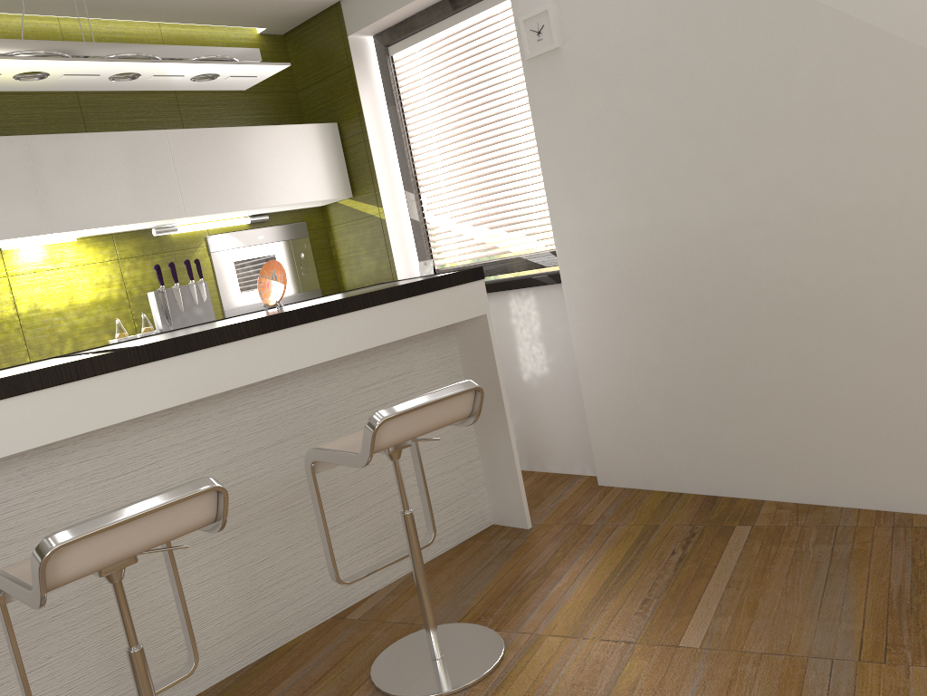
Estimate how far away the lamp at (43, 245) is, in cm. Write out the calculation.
Edge pixels: (0, 245), (75, 243)
Physical size: about 35.8 cm
Apparent size = sqrt((75 - 0)^2 + (245 - 243)^2) = 75 px
Focal length: about 800 px
Depth = focal length * physical size / apparent size = 800 * 35.8 / 75 = 381.9 cm
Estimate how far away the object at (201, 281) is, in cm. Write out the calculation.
Edge pixels: (194, 259), (205, 300)
Physical size: about 22.1 cm
Apparent size = sqrt((205 - 194)^2 + (300 - 259)^2) = 42 px
Depth = focal length * physical size / apparent size = 800 * 22.1 / 42 = 421.0 cm
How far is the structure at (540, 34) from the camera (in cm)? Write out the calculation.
Edge pixels: (538, 9), (547, 51)
Physical size: about 18.7 cm
Apparent size = sqrt((547 - 538)^2 + (51 - 9)^2) = 43 px
Depth = focal length * physical size / apparent size = 800 * 18.7 / 43 = 347.9 cm
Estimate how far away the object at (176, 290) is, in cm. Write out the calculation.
Edge pixels: (170, 262), (181, 311)
Physical size: about 25.9 cm
Apparent size = sqrt((181 - 170)^2 + (311 - 262)^2) = 50 px
Depth = focal length * physical size / apparent size = 800 * 25.9 / 50 = 414.4 cm
